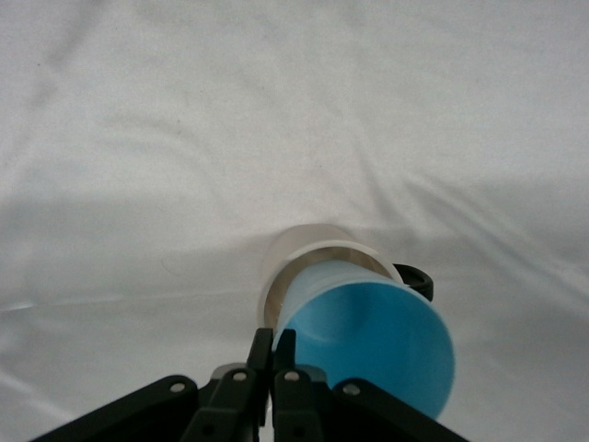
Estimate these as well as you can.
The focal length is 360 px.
distance from camera to the white mug near (x=308, y=253) (cm)? Roughly 26.4 centimeters.
How far back from the lens is pixel (x=559, y=372) (cm)? Roughly 34.4 centimeters.
How far apart are the blue cup near (x=373, y=345) and the white mug near (x=308, y=253) in real space, point to point (cm)? Roughly 8.0 centimeters.
Tell me: the blue cup near (x=373, y=345) or pixel (x=552, y=421), which is nearer the camera? The blue cup near (x=373, y=345).
